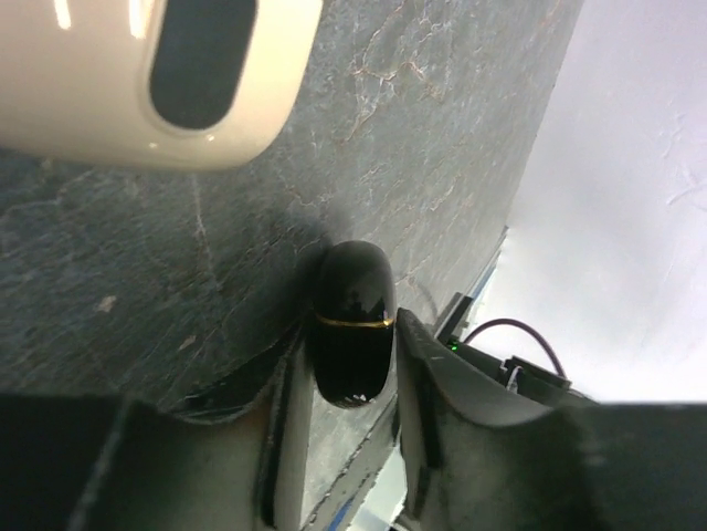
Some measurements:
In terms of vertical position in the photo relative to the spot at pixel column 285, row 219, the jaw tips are further down.
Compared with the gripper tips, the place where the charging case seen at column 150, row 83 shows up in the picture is higher.
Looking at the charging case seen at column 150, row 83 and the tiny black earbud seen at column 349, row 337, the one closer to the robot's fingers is the tiny black earbud.
